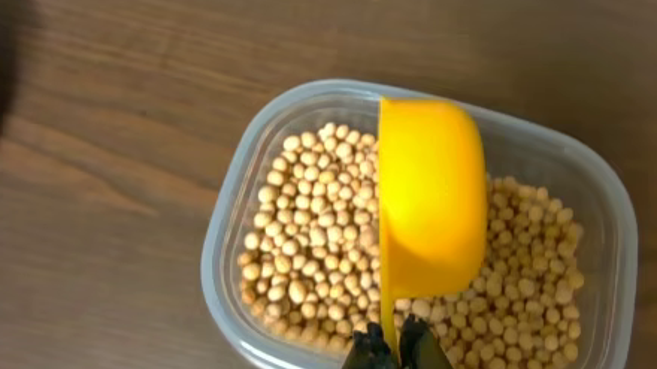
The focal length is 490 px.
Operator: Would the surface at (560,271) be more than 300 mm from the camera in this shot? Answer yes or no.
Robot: no
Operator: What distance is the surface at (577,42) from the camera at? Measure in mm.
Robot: 293 mm
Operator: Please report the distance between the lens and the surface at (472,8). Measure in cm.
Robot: 30.2 cm
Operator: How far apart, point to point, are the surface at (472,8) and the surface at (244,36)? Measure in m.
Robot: 0.143 m
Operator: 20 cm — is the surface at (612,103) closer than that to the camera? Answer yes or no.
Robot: no
